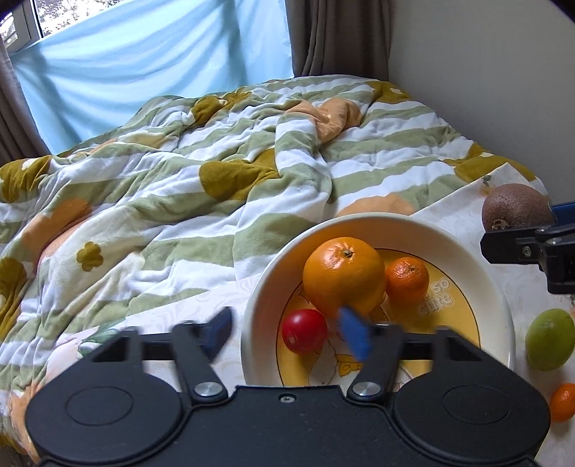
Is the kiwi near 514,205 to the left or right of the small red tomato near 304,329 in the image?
Right
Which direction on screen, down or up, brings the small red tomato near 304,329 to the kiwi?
Up
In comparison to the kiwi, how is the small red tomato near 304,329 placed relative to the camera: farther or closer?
Farther
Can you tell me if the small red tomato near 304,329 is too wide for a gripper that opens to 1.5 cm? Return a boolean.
True
